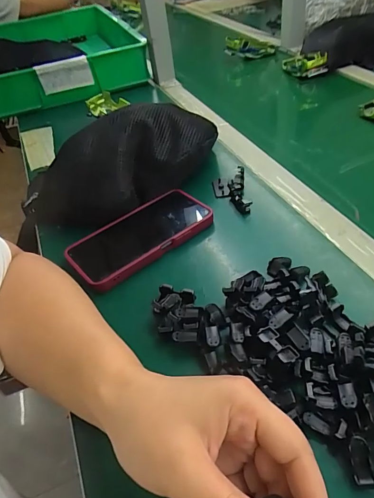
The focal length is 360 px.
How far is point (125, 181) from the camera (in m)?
0.43
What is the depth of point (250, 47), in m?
0.86
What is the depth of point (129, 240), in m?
0.42
